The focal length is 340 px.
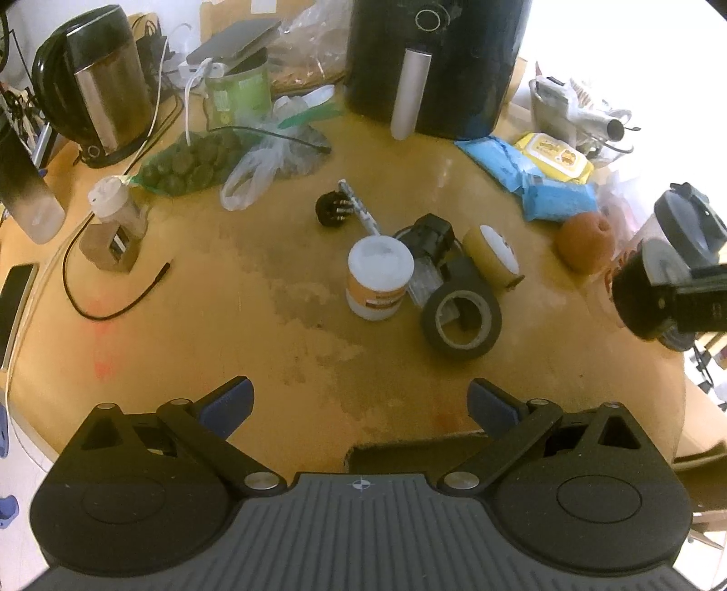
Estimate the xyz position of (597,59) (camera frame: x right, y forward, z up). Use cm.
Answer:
(49.2, 42.6, 50.7)

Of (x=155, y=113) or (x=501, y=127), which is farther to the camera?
(x=501, y=127)

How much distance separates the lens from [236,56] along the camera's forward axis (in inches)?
12.07

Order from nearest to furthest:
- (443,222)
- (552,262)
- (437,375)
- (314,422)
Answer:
(314,422) → (437,375) → (443,222) → (552,262)

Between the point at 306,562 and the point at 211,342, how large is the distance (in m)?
0.28

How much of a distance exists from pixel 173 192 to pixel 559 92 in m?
0.56

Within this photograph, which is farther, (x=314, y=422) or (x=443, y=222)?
(x=443, y=222)

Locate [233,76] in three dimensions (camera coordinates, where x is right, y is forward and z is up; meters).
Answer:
(-0.172, 0.358, 0.307)

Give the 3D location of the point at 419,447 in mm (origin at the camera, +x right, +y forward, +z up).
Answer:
(36, 195, -89)

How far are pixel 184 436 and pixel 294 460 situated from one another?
19.8cm

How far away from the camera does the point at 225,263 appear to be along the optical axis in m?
0.33

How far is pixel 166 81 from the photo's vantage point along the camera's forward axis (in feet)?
1.59

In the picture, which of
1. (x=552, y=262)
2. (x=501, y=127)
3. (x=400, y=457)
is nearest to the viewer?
(x=400, y=457)

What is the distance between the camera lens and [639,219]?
333mm

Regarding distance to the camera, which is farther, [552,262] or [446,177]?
[446,177]

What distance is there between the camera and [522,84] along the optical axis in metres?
0.53

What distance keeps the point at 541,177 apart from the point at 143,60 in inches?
28.58

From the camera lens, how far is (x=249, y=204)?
36.8cm

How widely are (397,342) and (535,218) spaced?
0.26 metres

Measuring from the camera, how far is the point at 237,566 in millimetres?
37

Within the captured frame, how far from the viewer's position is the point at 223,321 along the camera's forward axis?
0.30 metres

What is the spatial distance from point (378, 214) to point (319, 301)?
130 millimetres

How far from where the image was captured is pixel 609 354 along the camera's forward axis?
0.32 m
